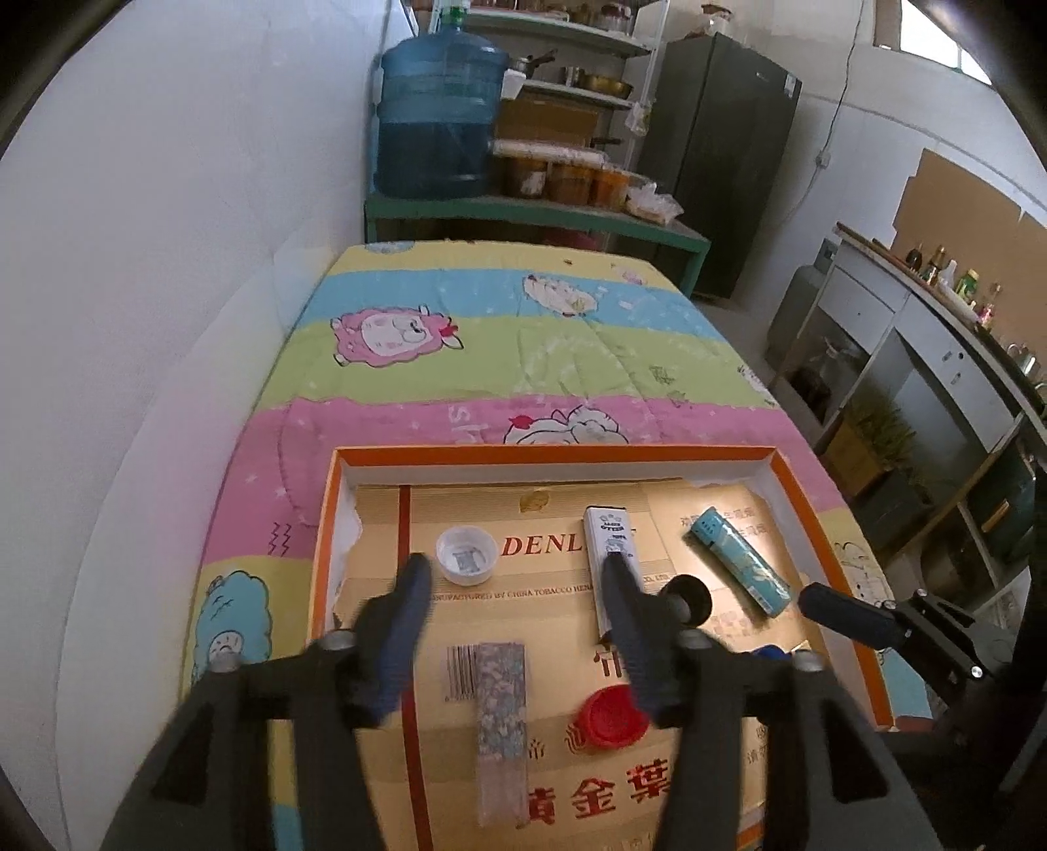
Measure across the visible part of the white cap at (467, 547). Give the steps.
Real size ≈ 3.1 cm
Opposite edges: (467, 525), (467, 586)
Apparent size = 586 - 525 = 61 px
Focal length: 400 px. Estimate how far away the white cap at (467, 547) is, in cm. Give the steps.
Depth = focal length × real size / apparent size = 400 × 3.1 / 61 = 20.3 cm
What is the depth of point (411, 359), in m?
0.317
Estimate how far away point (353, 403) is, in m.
0.273
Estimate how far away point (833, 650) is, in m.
0.179
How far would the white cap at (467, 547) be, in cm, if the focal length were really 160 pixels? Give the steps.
Depth = focal length × real size / apparent size = 160 × 3.1 / 61 = 8.1 cm
